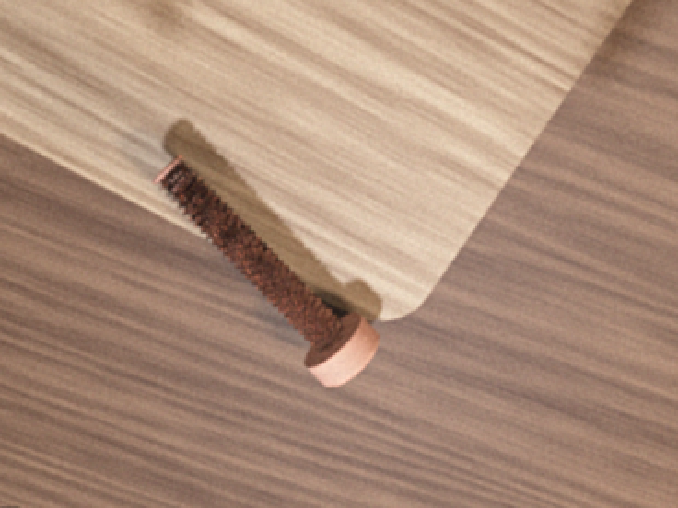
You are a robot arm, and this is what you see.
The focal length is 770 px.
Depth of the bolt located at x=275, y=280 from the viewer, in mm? The depth is 220 millimeters.
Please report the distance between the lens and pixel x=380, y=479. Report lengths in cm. About 27 centimeters from the camera.
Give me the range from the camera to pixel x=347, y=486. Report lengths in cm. Roughly 27 centimeters from the viewpoint.
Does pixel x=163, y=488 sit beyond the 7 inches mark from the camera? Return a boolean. True
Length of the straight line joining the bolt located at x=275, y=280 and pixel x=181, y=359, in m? About 0.06 meters apart.
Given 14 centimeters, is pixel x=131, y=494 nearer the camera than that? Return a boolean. False
